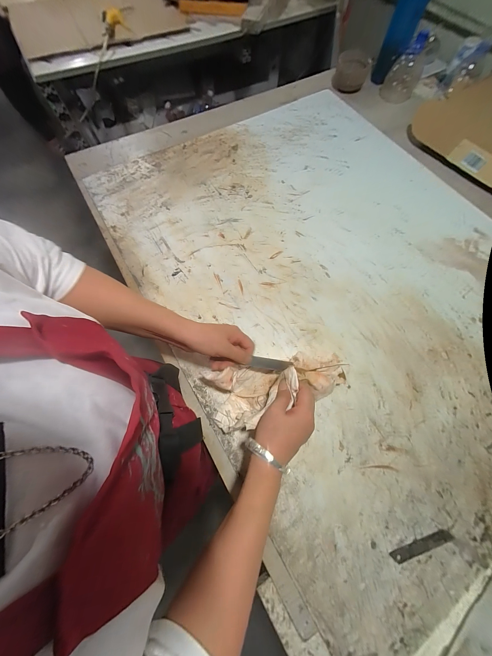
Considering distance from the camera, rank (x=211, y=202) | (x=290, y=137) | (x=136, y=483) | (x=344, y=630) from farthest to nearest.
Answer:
(x=290, y=137) → (x=211, y=202) → (x=344, y=630) → (x=136, y=483)

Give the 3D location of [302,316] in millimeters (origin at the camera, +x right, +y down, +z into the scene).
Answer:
(116, -23, 458)

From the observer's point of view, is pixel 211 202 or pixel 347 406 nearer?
pixel 347 406

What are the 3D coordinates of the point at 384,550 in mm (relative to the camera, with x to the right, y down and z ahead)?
(203, 327, 328)

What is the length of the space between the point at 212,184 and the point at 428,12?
3.503ft

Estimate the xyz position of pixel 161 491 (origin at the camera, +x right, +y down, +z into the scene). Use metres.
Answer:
(-0.077, 0.150, 0.205)

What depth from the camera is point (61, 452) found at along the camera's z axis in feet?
0.47

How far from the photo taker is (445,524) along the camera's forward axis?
342 mm

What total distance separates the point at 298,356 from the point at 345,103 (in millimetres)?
909

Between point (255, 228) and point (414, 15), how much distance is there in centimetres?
83.9

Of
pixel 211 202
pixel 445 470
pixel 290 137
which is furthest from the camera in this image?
pixel 290 137

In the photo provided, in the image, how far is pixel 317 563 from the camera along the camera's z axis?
319mm

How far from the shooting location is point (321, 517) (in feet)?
1.11

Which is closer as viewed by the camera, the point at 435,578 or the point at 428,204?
the point at 435,578

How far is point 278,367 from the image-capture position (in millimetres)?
373

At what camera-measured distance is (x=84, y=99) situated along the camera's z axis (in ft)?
4.79

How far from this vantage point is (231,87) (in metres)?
1.42

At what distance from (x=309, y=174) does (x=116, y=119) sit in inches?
58.46

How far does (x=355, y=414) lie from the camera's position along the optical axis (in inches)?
15.52

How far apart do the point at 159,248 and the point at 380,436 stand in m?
0.58

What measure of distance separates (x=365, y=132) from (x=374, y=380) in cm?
76.1

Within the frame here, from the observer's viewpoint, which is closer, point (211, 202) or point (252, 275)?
point (252, 275)

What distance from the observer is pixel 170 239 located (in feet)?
1.71
